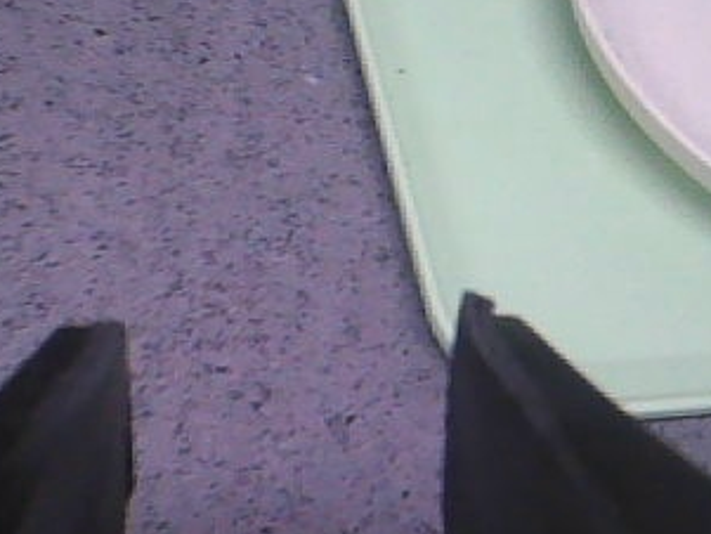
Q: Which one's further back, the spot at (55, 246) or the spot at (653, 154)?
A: The spot at (653, 154).
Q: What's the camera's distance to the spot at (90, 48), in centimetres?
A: About 32.8 cm.
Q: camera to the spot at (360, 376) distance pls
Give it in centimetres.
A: About 29.3 cm.
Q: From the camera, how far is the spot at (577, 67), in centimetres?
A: About 36.0 cm.
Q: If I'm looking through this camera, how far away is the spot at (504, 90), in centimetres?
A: About 34.9 cm.
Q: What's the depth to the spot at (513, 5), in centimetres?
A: About 36.8 cm.
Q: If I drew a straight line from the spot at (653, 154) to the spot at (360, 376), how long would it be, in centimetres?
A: About 11.9 cm.
